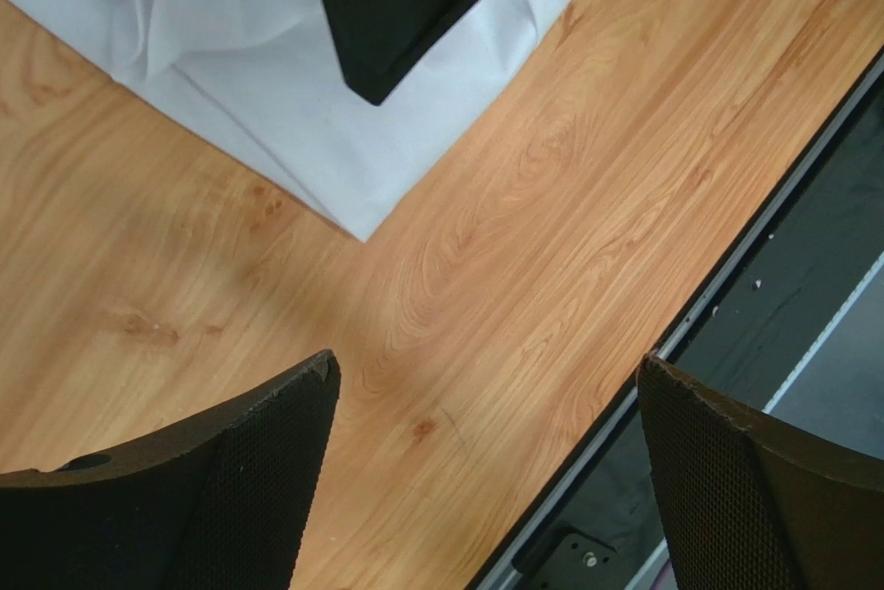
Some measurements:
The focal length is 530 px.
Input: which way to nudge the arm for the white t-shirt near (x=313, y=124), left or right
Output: left
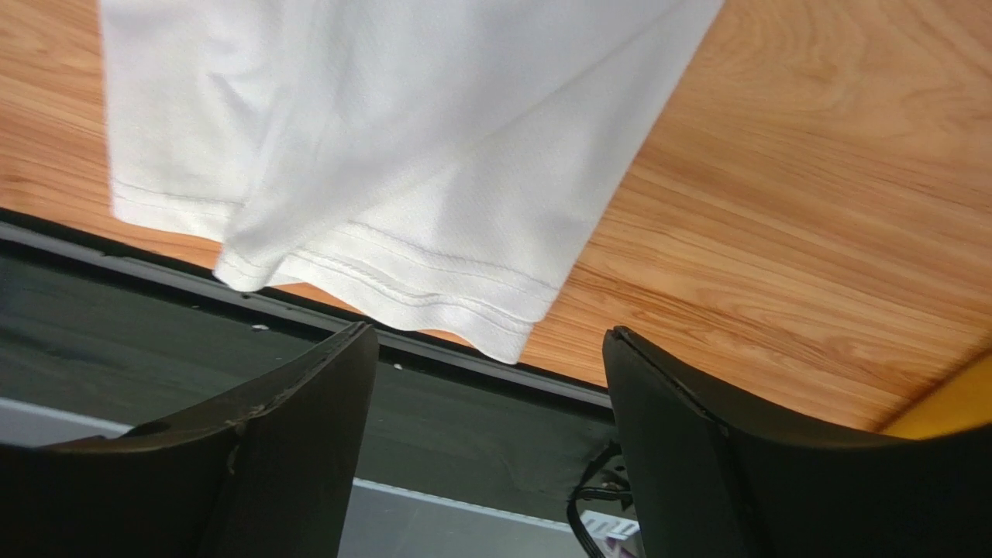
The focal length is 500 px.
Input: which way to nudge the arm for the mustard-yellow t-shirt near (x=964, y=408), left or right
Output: right
